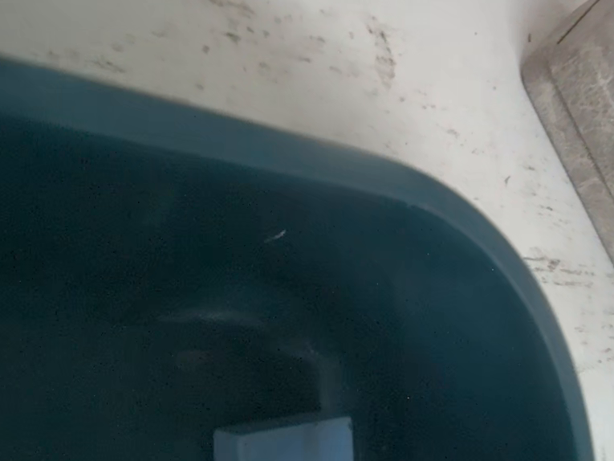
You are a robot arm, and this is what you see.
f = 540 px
sensor-to-point 278,52 distance (cm) ... 15.0
closer to viewer point 347,415 vs point 542,67 ... point 347,415
camera proximity point 164,423 vs point 553,0 ... point 164,423
farther from camera (point 513,389 vs point 525,246) ... point 525,246
